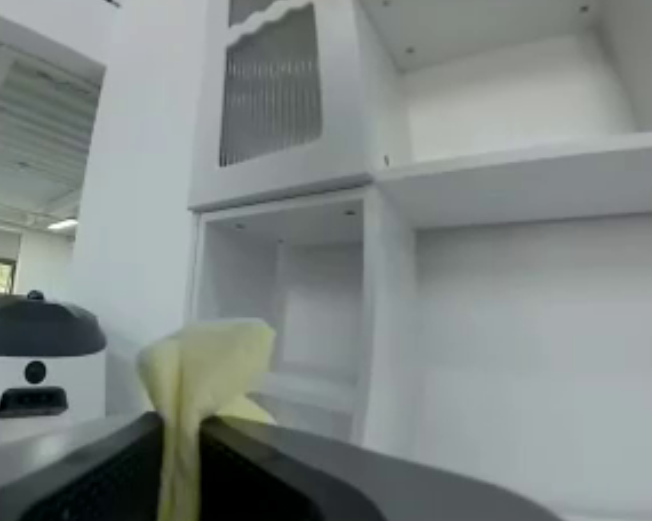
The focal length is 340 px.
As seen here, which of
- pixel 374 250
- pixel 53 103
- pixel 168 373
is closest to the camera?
pixel 168 373

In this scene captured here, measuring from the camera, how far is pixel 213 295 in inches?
21.21

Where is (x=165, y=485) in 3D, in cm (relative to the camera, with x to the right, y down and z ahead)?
(-4.5, 7.4, 9.1)

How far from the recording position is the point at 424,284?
0.62 metres

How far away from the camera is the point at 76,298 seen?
120.5 cm

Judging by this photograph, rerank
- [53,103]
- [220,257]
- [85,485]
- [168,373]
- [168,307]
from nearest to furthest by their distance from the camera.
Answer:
1. [85,485]
2. [168,373]
3. [220,257]
4. [168,307]
5. [53,103]

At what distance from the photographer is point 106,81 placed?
4.651 ft

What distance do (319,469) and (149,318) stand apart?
1020mm

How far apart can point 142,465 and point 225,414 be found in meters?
0.03

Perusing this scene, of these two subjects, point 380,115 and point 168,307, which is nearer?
point 380,115

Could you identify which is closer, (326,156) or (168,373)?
(168,373)

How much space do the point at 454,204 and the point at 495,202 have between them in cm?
5.5

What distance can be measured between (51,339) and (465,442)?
0.84 m

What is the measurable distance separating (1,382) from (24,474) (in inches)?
29.49

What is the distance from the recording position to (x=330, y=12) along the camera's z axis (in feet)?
1.50

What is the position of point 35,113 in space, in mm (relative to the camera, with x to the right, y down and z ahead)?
(-2258, -1270, 1979)

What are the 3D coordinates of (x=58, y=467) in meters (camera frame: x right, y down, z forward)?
(-0.054, 0.048, 0.053)

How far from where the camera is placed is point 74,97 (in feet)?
6.33

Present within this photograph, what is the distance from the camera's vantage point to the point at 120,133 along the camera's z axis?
4.028ft

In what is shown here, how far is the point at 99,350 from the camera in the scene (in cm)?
73.3

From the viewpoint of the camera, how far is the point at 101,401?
0.73 meters

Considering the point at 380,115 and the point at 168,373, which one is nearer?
the point at 168,373

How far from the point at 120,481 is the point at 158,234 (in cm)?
103.7
